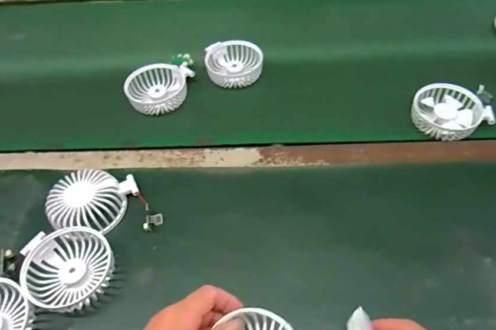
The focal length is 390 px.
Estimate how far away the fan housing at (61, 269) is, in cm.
41.9
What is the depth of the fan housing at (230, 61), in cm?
62.7
